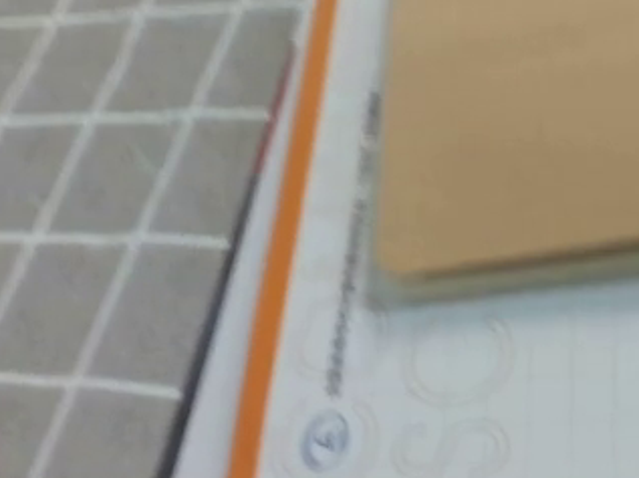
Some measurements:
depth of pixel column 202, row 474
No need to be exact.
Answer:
30 centimetres.
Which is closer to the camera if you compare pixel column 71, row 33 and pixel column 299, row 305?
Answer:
Pixel column 299, row 305.
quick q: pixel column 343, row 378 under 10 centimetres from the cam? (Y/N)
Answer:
N.
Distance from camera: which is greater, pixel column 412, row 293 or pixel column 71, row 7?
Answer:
Pixel column 71, row 7.
